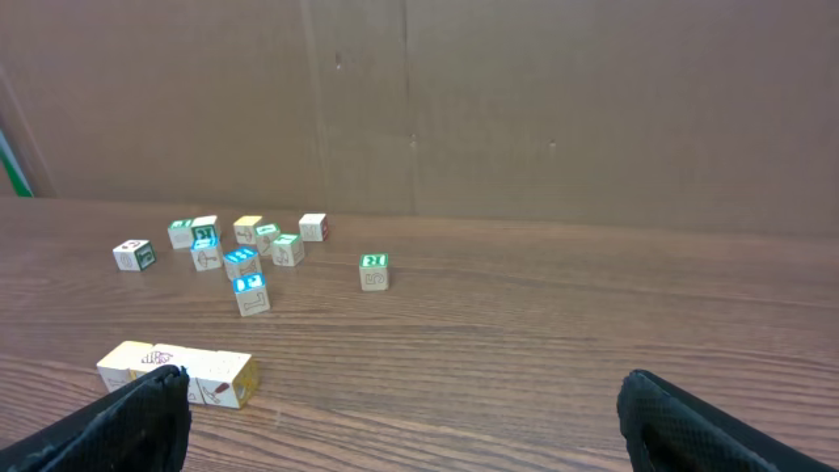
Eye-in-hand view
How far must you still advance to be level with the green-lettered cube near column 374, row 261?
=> 338 millimetres.
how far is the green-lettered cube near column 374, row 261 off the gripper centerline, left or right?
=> 48 millimetres left.
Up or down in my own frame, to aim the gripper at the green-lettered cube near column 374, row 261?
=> Down.
